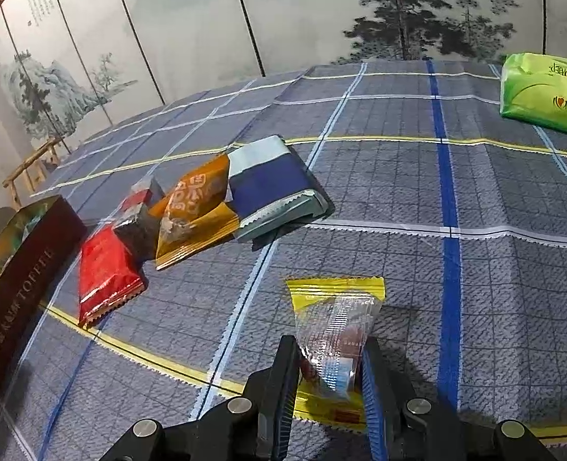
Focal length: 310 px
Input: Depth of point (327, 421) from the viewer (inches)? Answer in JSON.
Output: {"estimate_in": 4}
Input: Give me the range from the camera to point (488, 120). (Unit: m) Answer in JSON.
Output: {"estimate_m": 0.24}
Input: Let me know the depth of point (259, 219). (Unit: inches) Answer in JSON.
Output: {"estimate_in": 7}
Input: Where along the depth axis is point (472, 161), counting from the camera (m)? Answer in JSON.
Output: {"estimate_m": 0.20}
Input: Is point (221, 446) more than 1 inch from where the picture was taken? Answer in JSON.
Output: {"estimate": true}
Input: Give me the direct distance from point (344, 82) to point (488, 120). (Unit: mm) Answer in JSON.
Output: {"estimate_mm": 216}
